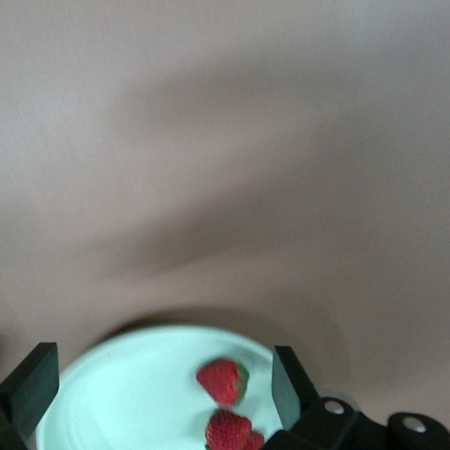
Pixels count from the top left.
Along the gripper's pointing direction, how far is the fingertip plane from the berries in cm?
9.1 centimeters
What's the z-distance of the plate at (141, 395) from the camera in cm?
27.7 centimeters
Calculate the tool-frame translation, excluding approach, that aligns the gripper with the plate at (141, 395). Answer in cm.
left: 2.7 centimeters, down: 7.4 centimeters
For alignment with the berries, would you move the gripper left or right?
right
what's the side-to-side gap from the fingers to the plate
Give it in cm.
left: 2.7 centimeters
